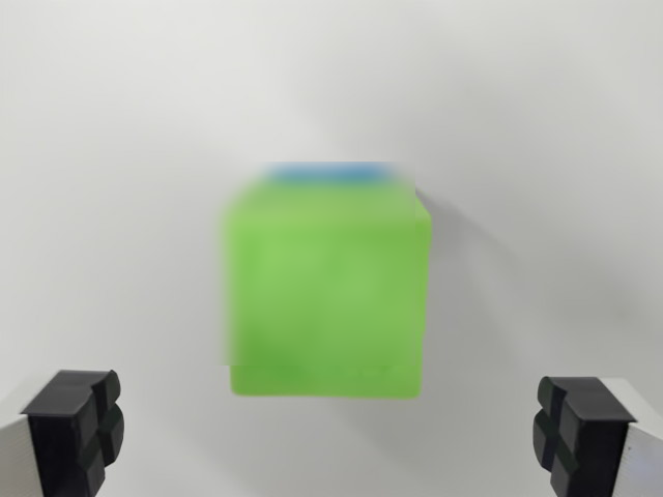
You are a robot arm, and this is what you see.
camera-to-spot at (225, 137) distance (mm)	231
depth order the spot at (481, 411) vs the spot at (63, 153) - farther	spot at (481, 411)
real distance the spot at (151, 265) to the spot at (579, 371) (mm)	216
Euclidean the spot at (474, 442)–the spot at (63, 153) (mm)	244
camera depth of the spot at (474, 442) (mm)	276
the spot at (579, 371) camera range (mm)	265
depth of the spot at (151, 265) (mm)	248
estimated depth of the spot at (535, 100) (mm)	228
